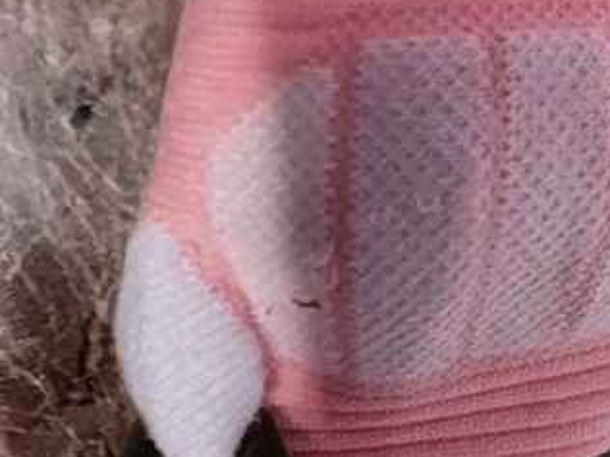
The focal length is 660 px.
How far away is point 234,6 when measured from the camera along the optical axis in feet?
0.227

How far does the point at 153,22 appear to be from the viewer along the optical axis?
0.264ft

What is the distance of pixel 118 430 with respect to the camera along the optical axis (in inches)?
3.74

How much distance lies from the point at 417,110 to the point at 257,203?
0.82 inches

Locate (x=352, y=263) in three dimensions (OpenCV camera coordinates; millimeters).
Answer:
(6, 4, 78)

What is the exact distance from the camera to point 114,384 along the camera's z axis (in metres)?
0.093

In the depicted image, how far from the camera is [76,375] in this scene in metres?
0.091

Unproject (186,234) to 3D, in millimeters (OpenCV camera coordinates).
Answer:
(-14, 1, 75)

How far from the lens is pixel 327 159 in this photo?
7.4 centimetres

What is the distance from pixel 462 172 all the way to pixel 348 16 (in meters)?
0.022

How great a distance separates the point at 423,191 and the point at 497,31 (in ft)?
0.067

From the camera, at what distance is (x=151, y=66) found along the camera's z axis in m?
0.082

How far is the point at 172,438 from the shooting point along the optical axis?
72mm

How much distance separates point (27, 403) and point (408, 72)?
7.1 centimetres

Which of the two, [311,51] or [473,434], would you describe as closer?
[311,51]

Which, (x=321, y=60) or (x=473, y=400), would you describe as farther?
(x=473, y=400)

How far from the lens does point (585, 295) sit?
0.086 metres

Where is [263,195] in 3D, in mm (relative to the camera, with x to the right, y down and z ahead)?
(-5, -4, 74)

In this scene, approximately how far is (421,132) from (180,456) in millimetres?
46

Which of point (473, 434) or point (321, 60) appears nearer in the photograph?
point (321, 60)

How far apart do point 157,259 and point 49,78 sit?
0.092ft
